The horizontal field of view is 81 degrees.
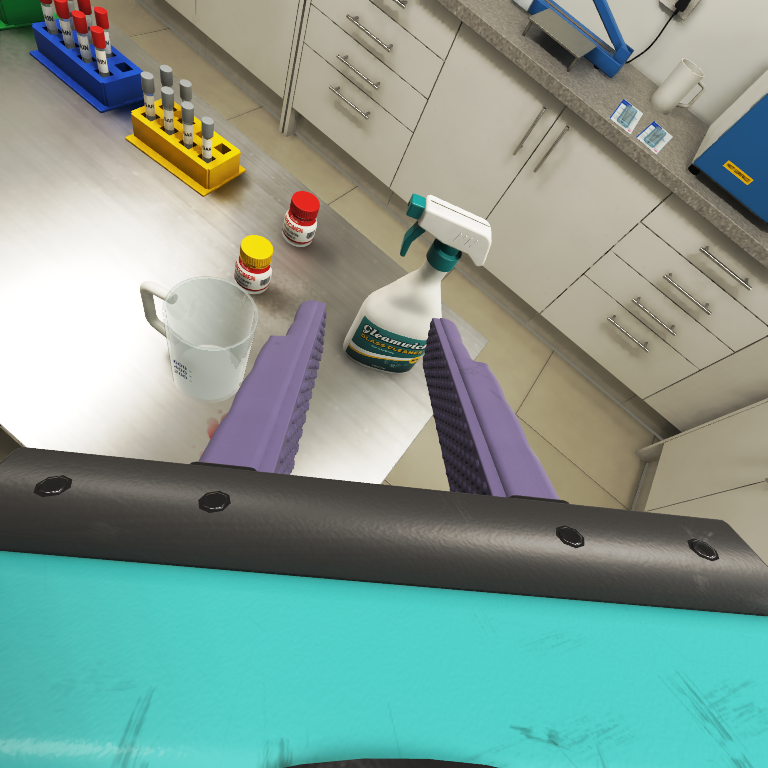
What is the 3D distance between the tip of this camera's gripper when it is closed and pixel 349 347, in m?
0.41

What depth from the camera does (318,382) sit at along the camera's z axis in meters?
0.60

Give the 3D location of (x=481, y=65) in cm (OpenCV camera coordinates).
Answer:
(31.9, -104.3, 147.2)

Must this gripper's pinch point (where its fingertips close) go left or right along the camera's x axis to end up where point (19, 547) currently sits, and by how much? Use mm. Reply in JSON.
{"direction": "left", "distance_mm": 45}

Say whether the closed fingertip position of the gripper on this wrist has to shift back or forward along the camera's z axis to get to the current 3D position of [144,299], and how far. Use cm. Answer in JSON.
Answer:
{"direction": "forward", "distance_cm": 27.2}

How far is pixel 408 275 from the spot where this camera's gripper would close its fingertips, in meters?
0.33

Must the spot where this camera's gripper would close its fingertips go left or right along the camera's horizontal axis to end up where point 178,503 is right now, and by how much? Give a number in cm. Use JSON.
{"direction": "left", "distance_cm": 2.8}

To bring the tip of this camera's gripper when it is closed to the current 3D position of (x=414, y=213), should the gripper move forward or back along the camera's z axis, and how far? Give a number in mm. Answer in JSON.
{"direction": "forward", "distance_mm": 220}

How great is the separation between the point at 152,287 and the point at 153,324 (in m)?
0.07

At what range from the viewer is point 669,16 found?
1514mm

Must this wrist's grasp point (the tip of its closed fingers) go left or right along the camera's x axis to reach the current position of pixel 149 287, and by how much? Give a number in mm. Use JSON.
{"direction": "left", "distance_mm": 236}

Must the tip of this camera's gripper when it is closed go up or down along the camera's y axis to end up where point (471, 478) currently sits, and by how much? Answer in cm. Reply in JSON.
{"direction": "down", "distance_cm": 4.7}

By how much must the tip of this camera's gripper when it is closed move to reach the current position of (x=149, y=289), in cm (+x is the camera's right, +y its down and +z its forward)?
(-23.6, -7.4, 25.3)

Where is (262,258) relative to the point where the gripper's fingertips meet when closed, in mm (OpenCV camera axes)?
(-152, -138, 368)

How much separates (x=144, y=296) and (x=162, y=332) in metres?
0.06

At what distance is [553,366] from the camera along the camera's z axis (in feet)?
6.70

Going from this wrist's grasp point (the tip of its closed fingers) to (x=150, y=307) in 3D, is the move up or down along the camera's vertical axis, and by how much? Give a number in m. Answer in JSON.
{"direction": "up", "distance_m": 0.061}

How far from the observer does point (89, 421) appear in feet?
1.59

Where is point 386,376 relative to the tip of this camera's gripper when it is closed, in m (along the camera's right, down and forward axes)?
(0.007, 0.012, 0.439)
